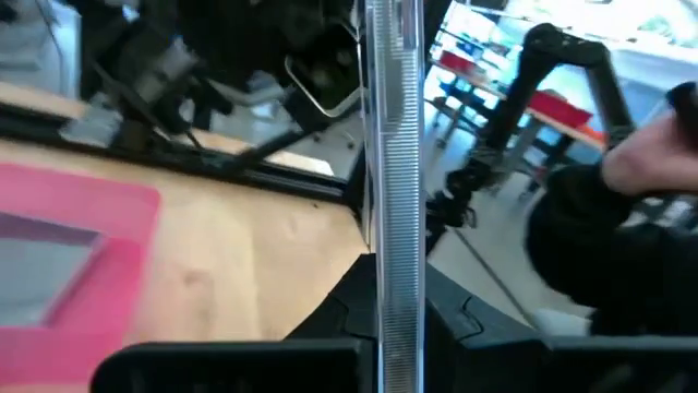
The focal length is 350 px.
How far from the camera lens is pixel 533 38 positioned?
0.58 m

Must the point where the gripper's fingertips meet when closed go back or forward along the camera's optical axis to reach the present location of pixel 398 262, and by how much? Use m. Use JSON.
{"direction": "back", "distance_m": 0.042}

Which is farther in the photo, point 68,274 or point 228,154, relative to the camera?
point 228,154

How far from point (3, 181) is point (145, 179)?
16.8 centimetres

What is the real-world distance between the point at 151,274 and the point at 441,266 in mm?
2096

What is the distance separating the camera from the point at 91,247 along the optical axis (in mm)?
355

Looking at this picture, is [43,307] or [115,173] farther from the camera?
[115,173]

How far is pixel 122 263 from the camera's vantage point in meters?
0.36

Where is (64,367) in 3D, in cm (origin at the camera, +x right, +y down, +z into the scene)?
(-20.3, 11.8, 24.7)

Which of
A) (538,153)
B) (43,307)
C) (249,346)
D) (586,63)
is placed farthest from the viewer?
(538,153)

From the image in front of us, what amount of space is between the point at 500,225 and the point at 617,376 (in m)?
3.62

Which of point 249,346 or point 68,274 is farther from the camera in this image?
point 68,274

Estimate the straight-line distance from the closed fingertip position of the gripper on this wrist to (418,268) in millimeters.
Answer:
42

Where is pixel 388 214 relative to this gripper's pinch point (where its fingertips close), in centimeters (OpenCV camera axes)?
(-0.3, -1.6, -4.3)

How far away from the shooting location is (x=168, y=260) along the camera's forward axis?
391 mm

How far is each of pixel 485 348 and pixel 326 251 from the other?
47.3 cm

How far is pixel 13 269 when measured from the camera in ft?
0.99

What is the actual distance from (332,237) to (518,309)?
6.734 feet

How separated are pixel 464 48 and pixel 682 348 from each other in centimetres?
491.9

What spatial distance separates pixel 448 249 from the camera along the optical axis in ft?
8.32

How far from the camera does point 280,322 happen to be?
0.38 metres

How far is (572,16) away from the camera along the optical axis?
4255 mm

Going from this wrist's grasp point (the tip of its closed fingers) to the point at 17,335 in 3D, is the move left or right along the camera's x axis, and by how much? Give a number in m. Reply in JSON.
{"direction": "left", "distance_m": 0.218}

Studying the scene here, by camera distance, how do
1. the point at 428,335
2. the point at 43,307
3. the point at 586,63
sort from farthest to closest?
the point at 586,63 → the point at 43,307 → the point at 428,335

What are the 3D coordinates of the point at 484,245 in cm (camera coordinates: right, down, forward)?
(106.5, 35.7, 283.3)

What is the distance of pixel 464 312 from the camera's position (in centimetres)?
6.7

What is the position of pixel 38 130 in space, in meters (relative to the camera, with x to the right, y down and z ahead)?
(-0.419, -0.094, 0.467)
